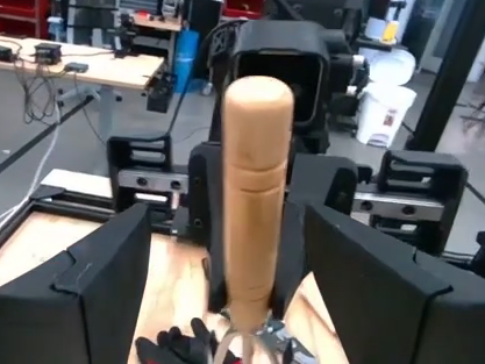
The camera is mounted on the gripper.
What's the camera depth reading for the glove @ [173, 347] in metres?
0.516 m
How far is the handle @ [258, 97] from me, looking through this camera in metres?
0.090 m
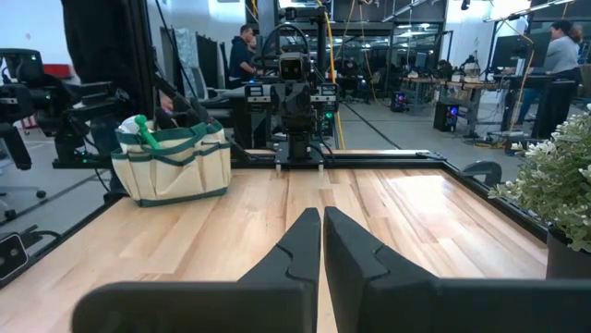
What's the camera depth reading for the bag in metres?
0.535 m
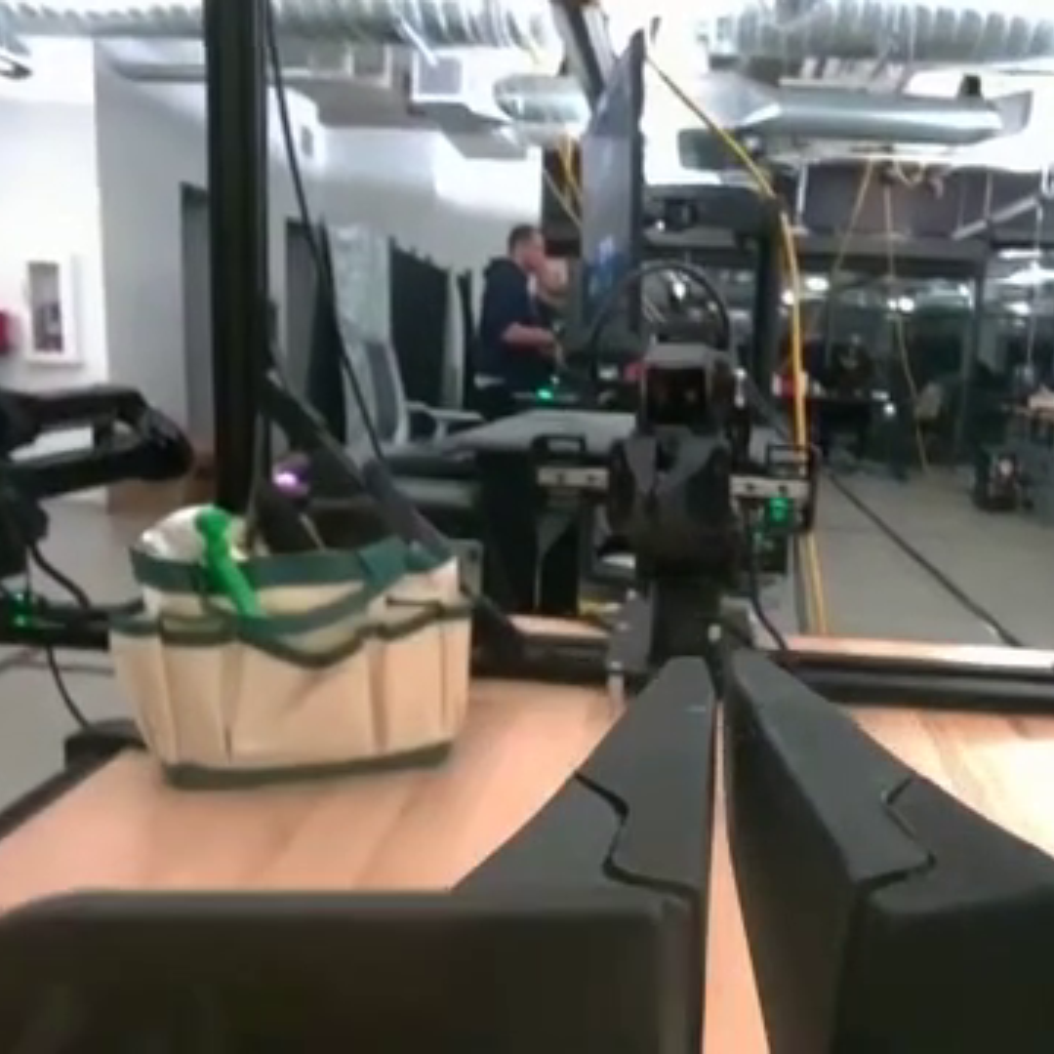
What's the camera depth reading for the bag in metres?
0.543 m
